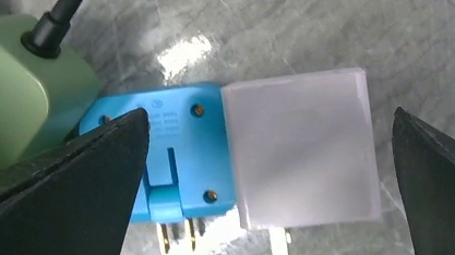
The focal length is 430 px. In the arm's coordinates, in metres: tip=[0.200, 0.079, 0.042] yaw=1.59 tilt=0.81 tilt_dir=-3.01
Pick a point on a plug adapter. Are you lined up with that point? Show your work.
Plug adapter: pixel (4, 104)
Going straight down, the gripper lands at: (272, 117)
Gap right in the image ≈ -0.087 m
Gap up in the image ≈ 0.007 m
Image right, in the arm's axes = (cos(yaw), sin(yaw)) = (cos(1.59), sin(1.59)) = (-0.019, 1.000)
Image up, in the arm's axes = (-sin(yaw), cos(yaw)) = (-1.000, -0.019)
Move = gap right × image right + gap up × image up = -0.087 × (-0.019, 1.000) + 0.007 × (-1.000, -0.019) = (-0.005, -0.087) m
New position = tip + move = (0.200, 0.079) + (-0.005, -0.087) = (0.195, -0.008) m
Distance to move = √((-0.005)² + (-0.087)²) = 0.087 m
Lined up (within 0.02 m)? 0.087 ≥ 0.02, so no
